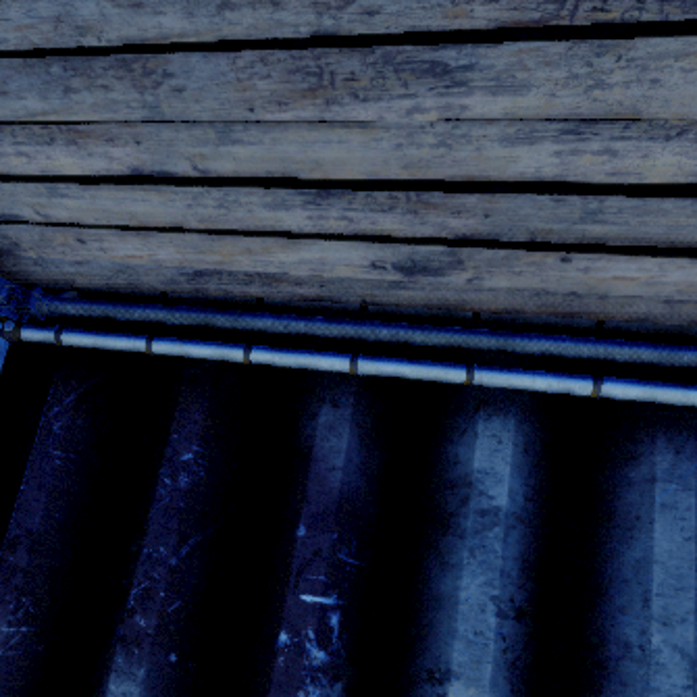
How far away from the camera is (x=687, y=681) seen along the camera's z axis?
180 cm

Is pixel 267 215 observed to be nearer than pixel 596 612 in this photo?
Yes

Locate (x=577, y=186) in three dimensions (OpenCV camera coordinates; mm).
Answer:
(478, -335, 1610)

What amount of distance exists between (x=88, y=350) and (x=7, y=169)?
817 mm

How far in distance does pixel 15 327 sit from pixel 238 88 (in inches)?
53.9

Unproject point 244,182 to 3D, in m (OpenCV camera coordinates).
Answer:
(-0.27, -0.40, 1.70)

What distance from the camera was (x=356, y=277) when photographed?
1.97 meters

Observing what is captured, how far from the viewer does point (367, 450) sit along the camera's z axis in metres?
2.20

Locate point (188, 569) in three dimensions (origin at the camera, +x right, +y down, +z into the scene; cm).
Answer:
(-53, 72, 204)

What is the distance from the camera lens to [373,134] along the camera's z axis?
150cm

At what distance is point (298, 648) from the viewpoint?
1874 millimetres

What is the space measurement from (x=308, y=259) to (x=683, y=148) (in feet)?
2.89

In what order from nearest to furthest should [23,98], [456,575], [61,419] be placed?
[23,98] < [456,575] < [61,419]

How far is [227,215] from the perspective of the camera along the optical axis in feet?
5.89

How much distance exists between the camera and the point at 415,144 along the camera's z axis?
1518 millimetres

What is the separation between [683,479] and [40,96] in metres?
1.97

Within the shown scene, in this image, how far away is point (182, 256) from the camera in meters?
1.99

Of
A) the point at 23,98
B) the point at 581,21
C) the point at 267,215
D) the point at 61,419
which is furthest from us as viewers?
the point at 61,419

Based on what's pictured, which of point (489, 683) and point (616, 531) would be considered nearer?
point (489, 683)

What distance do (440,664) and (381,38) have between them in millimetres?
1574

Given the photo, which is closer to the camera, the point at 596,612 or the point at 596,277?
the point at 596,277

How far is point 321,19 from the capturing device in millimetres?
1270

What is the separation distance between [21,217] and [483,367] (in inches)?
56.8
